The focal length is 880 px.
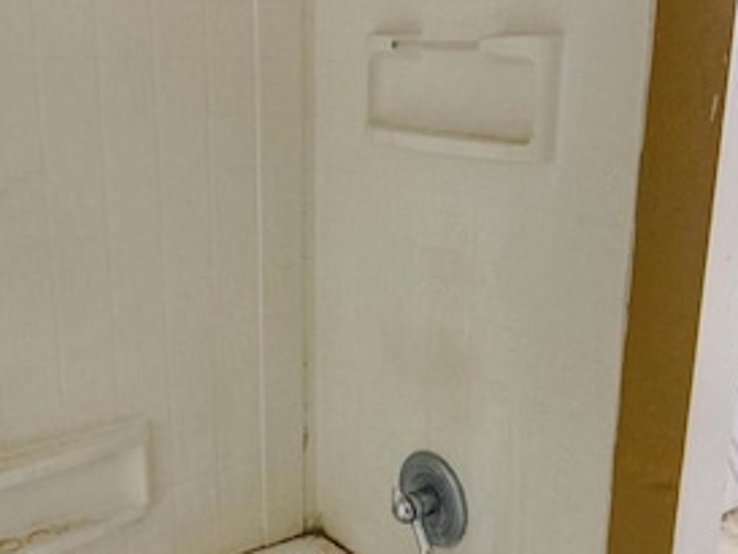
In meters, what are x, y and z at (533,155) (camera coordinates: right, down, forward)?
(0.22, -0.16, 1.22)

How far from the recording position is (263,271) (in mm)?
1644

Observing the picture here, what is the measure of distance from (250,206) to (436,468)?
57 centimetres

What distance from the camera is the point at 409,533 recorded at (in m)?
1.58

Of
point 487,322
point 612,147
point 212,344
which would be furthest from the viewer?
point 212,344

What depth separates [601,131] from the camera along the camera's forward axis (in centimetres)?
114

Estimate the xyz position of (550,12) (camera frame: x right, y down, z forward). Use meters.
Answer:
(0.23, -0.35, 1.19)

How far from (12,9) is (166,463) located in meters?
0.82

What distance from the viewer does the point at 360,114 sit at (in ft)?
5.01

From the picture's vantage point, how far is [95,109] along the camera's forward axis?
4.52ft

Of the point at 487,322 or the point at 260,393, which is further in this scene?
the point at 260,393

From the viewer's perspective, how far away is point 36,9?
1291 mm

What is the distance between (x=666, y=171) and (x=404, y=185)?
480 millimetres

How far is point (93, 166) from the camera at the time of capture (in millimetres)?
1390

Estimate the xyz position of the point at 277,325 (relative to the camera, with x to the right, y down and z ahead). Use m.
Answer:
(-0.18, 0.10, 1.69)

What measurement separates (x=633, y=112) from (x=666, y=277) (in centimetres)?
20

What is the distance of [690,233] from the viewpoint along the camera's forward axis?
3.51 feet

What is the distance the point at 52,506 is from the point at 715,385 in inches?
41.5

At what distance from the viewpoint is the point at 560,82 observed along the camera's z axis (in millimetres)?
1183

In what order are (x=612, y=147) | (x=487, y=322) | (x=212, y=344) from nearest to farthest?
(x=612, y=147) → (x=487, y=322) → (x=212, y=344)

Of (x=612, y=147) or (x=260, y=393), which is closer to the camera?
(x=612, y=147)

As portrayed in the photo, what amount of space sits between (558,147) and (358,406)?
2.24 ft

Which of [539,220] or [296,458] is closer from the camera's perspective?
[539,220]
